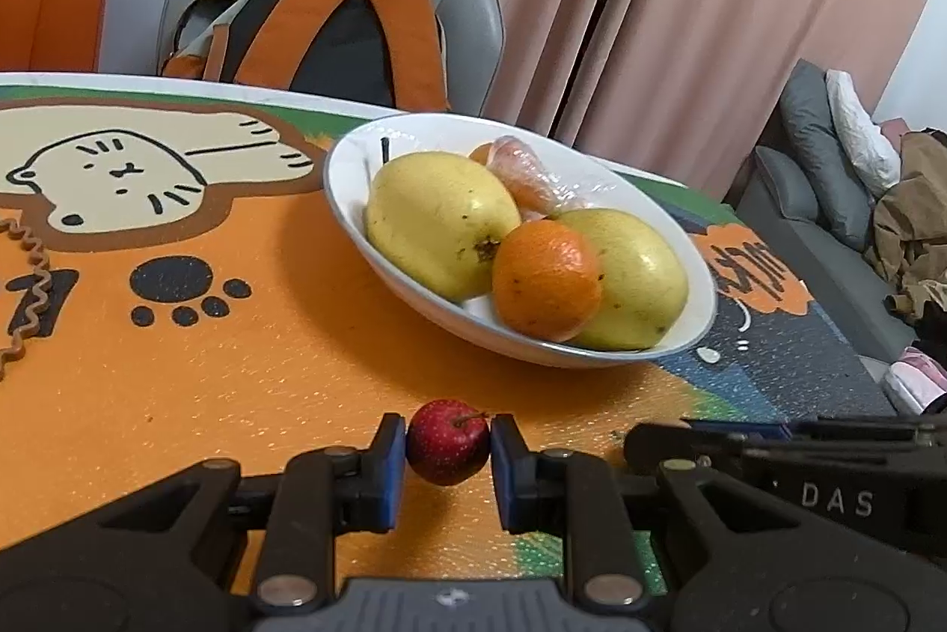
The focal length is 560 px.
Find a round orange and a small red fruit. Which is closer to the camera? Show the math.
Round orange: pixel (545, 266), depth ≈ 18.3 cm
Small red fruit: pixel (449, 432), depth ≈ 13.4 cm
Comparison: 13.4 < 18.3
Closer: small red fruit
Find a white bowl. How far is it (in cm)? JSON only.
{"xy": [350, 165], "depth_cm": 26.1}
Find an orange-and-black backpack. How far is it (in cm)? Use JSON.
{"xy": [316, 34], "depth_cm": 59.1}
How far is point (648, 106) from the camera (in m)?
1.592
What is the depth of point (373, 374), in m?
0.211
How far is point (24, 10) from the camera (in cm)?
60.4
